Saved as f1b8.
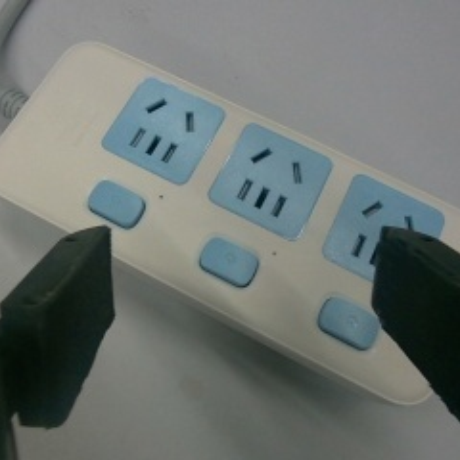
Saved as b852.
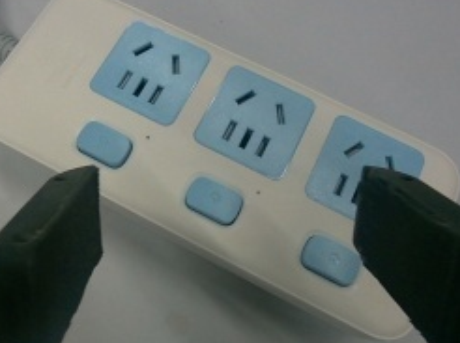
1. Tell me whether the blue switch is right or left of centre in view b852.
right
